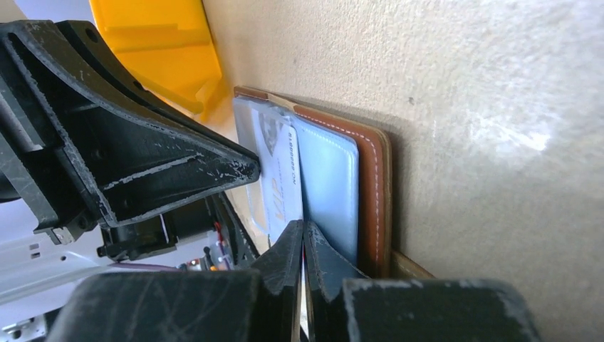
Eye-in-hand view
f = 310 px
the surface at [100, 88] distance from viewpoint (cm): 14.3
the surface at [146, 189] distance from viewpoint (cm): 17.3
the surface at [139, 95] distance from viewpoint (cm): 16.5
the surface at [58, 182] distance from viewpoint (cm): 14.9
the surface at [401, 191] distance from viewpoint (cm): 9.4
